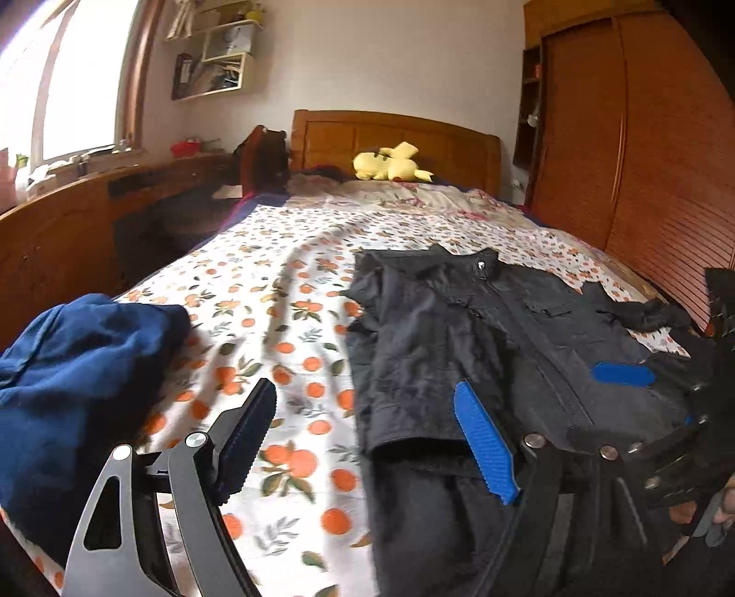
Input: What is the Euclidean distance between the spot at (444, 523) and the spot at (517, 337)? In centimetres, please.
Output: Estimated: 30.7 centimetres.
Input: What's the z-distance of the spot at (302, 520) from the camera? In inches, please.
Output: The camera is 5.9 inches from the spot at (302, 520).
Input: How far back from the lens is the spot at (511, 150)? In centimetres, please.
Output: 176.9 centimetres or so.
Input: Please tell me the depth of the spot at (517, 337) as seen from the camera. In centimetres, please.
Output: Roughly 37.6 centimetres.
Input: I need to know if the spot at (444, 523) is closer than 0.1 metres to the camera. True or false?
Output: false
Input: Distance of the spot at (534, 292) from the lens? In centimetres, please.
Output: Depth: 51.9 centimetres.
